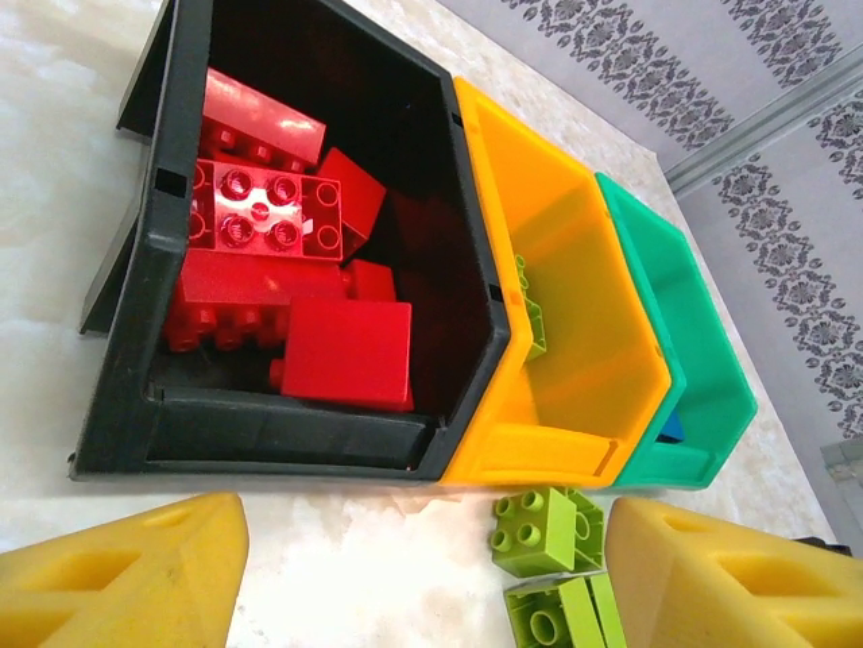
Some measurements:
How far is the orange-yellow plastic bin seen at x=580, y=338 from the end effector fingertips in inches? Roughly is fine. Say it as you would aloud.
nine inches
